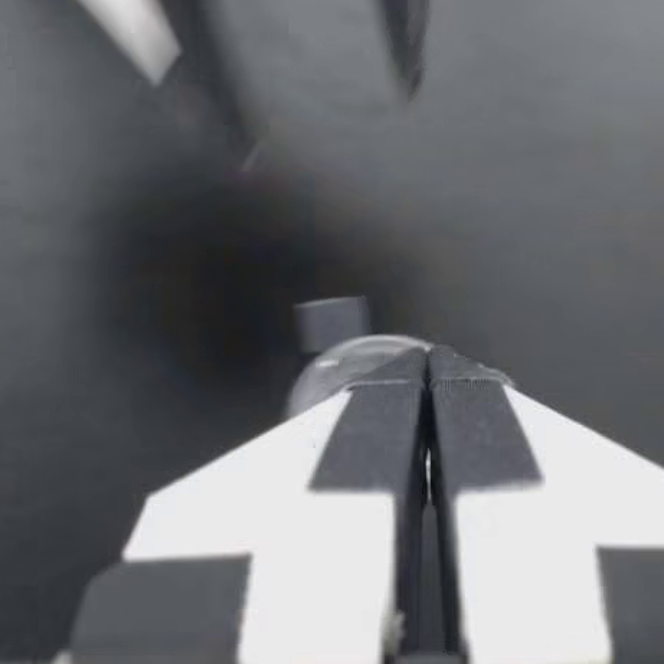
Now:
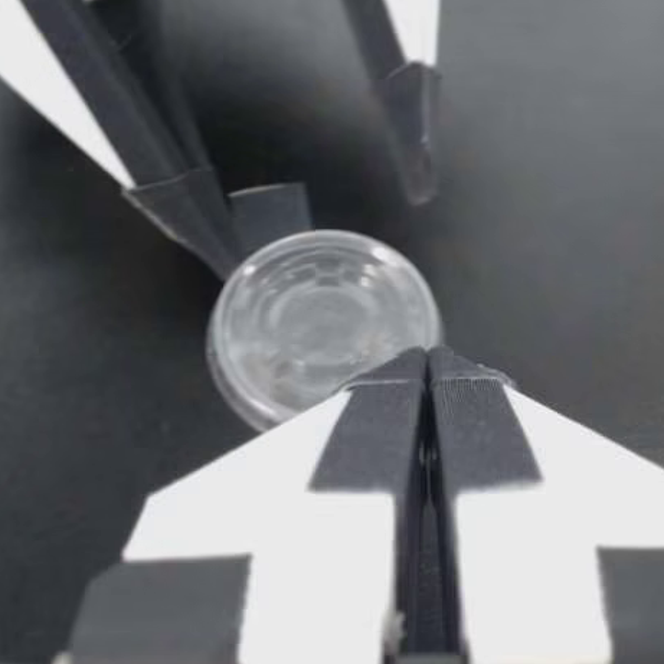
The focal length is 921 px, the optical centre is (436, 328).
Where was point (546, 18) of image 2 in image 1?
[561, 167]
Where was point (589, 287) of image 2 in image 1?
[597, 383]
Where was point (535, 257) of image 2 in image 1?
[553, 358]
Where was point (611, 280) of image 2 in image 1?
[615, 377]
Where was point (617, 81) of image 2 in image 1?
[618, 218]
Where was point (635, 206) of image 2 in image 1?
[634, 319]
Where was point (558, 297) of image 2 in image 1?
[572, 391]
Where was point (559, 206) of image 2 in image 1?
[572, 318]
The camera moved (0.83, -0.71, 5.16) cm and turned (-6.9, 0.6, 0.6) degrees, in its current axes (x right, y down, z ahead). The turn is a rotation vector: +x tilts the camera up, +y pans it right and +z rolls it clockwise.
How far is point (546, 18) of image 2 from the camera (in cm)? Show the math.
Match in image 1: (561, 167)
Lens distortion: small
Corrected for the turn = (561, 167) rotated by (6.9, -0.6, -0.6) degrees = (552, 49)
Parallax in y = 49 - 18 = 31 px
Pixels from centre = 49 - 328 = -279 px
Depth = (focal length × move down - pixels from centre × move ahead) / parallax = (921 × (-0.71) - (-279) × 5.16) / 31 = (-653.91 - (-1439.64)) / 31 = 785.73 / 31 = 25.3 cm
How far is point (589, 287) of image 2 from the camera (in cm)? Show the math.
Match in image 1: (597, 383)
Lens distortion: small
Corrected for the turn = (597, 383) rotated by (6.9, -0.6, -0.6) degrees = (587, 270)
Parallax in y = 270 - 287 = -17 px
Pixels from centre = 270 - 328 = -58 px
Depth = (focal length × move down - pixels from centre × move ahead) / parallax = (921 × (-0.71) - (-58) × 5.16) / (-17) = (-653.91 - (-299.28)) / (-17) = -354.63 / (-17) = 20.9 cm
